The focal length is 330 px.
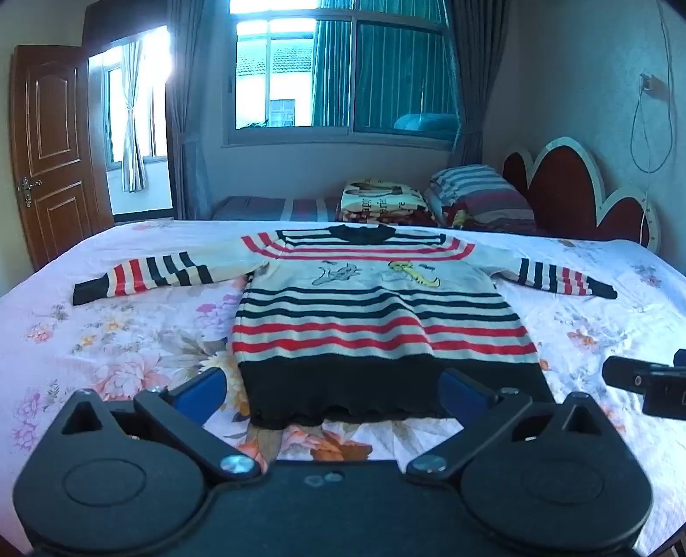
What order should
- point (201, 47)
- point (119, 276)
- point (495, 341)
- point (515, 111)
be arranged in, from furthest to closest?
1. point (515, 111)
2. point (201, 47)
3. point (119, 276)
4. point (495, 341)

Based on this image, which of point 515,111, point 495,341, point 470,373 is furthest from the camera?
point 515,111

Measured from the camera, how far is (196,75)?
1.58 meters

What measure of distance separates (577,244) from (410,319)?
782mm

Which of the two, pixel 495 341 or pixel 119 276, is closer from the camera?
pixel 495 341

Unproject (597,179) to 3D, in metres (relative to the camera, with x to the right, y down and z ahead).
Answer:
(1.256, -0.505, 1.186)

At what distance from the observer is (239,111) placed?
77.04 inches

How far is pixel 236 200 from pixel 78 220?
1.21 meters

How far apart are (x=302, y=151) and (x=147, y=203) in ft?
7.63

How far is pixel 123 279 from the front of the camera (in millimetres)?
497

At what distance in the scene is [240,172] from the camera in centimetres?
199.3

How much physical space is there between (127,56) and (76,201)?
2.24 m

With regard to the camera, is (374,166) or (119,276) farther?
(374,166)

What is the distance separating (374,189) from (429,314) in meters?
1.45

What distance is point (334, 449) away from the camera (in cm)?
26.5

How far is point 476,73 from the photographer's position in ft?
5.72

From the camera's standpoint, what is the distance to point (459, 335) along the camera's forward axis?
16.68 inches

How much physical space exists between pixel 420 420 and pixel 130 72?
421.9cm

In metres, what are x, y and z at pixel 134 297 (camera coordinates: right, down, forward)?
(-0.345, 0.028, 0.461)

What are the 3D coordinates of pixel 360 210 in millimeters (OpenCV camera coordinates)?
(85, -330, 1559)

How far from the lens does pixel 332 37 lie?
1.77 meters

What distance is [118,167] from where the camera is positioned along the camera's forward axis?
3.04 m
